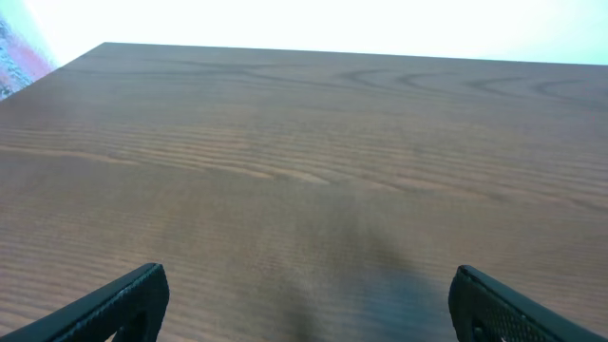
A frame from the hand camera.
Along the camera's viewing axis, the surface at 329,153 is 359 mm out.
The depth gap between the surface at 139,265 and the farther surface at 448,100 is 187 mm.
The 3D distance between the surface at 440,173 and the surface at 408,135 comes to 72 mm.
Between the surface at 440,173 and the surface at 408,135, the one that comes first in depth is the surface at 440,173.
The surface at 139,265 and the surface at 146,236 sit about 30 mm from each other.
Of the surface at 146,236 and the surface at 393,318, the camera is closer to the surface at 393,318.
